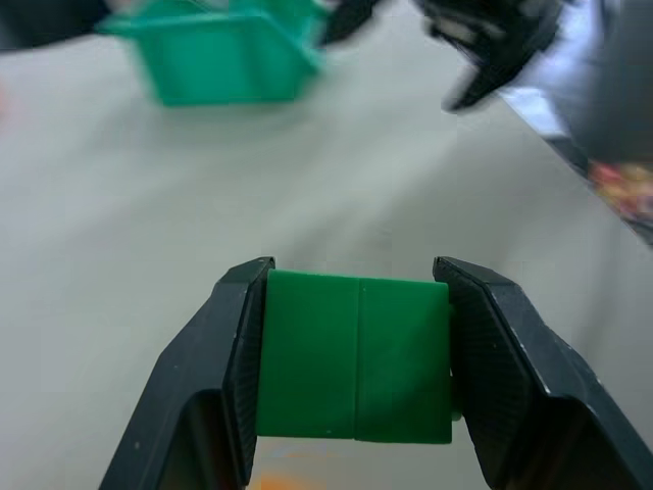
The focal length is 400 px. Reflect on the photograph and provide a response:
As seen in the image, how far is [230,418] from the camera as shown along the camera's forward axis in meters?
0.061

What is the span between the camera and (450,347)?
83 mm

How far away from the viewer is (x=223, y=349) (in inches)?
2.49

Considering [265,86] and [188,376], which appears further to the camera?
[265,86]

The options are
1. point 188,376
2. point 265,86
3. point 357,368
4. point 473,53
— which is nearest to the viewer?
point 188,376

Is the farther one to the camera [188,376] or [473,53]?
[473,53]

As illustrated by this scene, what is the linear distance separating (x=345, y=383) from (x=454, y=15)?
222 mm

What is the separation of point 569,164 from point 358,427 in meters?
0.263

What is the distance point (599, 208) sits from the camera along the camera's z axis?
0.779ft

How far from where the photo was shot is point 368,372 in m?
0.080

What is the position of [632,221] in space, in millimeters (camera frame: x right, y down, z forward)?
(175, -15, 228)

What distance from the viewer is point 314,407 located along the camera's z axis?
0.257 ft

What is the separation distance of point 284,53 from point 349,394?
0.334 m

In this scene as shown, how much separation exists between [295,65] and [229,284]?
320 mm

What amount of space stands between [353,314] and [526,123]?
0.293 m

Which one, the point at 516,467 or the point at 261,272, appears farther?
the point at 261,272

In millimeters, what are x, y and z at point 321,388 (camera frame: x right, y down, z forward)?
(-1, 28, 79)

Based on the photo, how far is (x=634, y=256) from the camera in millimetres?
208

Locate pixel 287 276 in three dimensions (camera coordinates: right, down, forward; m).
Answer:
(-0.008, 0.006, 0.086)

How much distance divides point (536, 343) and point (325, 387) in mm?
39

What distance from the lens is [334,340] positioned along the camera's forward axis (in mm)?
82

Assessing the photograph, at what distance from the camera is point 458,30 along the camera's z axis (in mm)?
230

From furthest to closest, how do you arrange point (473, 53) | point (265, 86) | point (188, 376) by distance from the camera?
point (265, 86), point (473, 53), point (188, 376)
